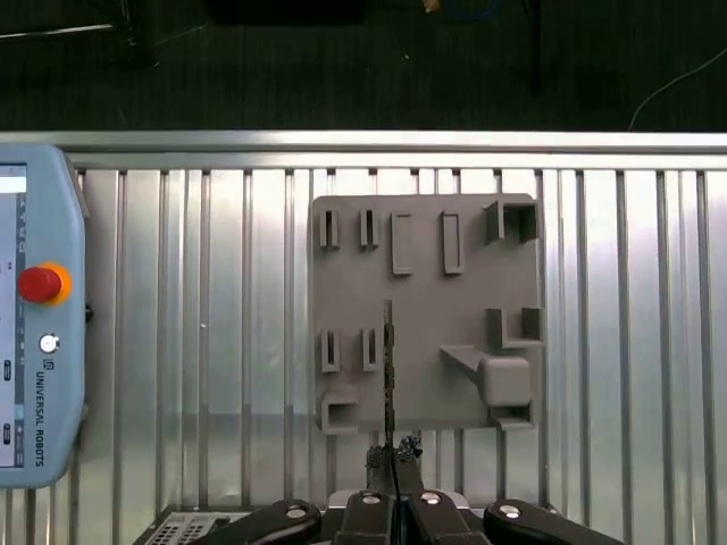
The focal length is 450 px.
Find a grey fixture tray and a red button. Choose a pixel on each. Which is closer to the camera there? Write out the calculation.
Grey fixture tray: at (452, 258), depth ~ 40.9 cm
Red button: at (39, 283), depth ~ 35.9 cm
Depths: 35.9 < 40.9
Closer to the camera: red button
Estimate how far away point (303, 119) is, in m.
1.247
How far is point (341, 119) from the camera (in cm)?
124.9
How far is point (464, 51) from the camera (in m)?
1.265
